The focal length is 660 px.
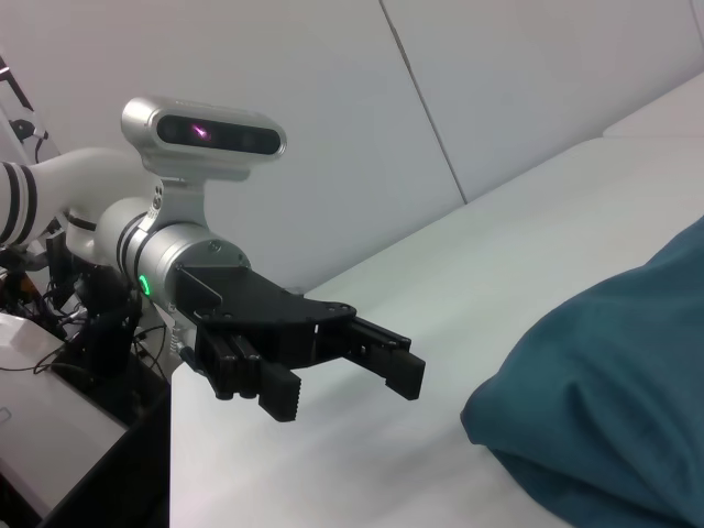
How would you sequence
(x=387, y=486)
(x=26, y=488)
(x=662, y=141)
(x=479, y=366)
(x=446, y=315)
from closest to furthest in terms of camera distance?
1. (x=387, y=486)
2. (x=479, y=366)
3. (x=446, y=315)
4. (x=662, y=141)
5. (x=26, y=488)

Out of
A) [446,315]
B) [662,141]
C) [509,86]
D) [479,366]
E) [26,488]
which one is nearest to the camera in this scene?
[479,366]

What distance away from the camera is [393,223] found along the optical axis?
2.828 ft

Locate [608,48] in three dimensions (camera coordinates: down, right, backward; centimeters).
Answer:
(-29.0, 33.3, -89.3)

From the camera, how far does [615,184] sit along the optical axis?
676 mm

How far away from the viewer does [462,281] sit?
63.2cm

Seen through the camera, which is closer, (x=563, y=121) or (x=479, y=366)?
(x=479, y=366)

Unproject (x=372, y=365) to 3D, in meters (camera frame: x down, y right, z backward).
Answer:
(0.053, 0.008, -0.355)

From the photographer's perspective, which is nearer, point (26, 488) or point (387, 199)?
point (387, 199)

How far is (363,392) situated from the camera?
1.697 ft

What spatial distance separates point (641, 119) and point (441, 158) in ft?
0.826

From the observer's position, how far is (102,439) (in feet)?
5.503

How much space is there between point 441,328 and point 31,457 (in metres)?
1.412

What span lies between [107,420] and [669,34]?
1.507 m

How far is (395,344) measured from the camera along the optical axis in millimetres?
343

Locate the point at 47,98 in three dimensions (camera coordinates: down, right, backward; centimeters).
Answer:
(-18.2, -33.5, -72.7)

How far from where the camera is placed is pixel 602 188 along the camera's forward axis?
2.241ft

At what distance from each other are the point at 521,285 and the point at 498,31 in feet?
1.419

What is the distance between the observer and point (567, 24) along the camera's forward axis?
87.3 centimetres

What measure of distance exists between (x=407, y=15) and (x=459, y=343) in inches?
18.79

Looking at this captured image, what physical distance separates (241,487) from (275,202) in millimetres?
420

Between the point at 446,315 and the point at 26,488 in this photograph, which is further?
the point at 26,488

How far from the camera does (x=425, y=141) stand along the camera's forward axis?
85.7 cm
